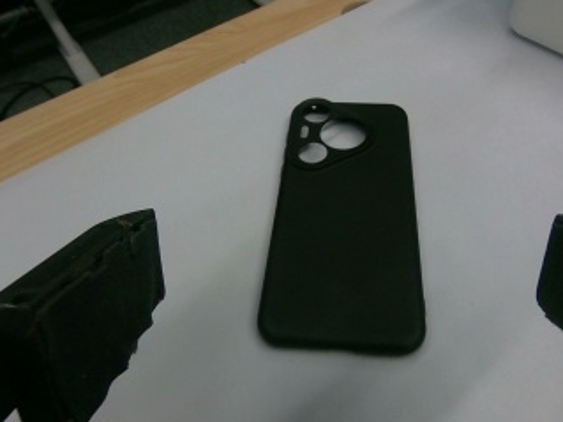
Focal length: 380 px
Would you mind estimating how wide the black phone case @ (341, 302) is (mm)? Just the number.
75
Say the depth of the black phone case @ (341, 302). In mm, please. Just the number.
179
